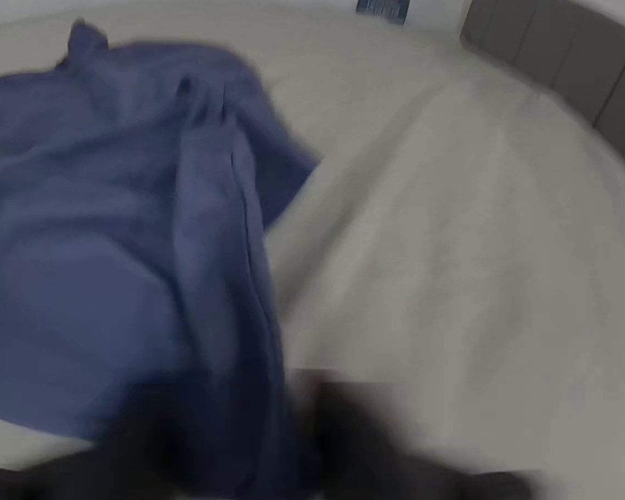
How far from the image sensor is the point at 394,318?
0.499ft

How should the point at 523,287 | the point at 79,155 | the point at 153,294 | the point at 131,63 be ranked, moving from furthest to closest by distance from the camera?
the point at 131,63 → the point at 523,287 → the point at 79,155 → the point at 153,294

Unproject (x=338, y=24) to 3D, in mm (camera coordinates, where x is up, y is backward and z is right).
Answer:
(440, -517, 72)

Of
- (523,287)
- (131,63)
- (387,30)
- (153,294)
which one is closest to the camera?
(153,294)

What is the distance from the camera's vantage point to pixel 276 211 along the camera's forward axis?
0.172m

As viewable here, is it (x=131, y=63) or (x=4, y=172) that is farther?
(x=131, y=63)

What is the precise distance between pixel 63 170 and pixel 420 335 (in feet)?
0.727

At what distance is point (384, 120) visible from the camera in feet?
0.867

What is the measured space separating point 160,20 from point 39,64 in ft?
0.746

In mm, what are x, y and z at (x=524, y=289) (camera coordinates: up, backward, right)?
(-27, -184, 145)

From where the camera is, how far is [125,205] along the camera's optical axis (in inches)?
5.52

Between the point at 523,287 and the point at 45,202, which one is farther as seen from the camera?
the point at 523,287

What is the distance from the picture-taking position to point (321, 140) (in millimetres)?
224

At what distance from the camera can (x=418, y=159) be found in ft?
0.787

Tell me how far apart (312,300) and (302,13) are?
65.8cm

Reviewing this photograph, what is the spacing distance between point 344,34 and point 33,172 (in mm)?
507

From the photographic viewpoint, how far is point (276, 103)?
24.1 centimetres

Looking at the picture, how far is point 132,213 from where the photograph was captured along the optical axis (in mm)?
139

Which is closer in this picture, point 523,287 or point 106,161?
point 106,161

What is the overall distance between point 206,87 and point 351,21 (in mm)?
561

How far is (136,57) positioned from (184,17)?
29.5cm

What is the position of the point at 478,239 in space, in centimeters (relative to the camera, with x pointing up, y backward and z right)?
(0.7, -20.1, 11.6)

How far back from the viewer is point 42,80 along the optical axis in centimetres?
19.8
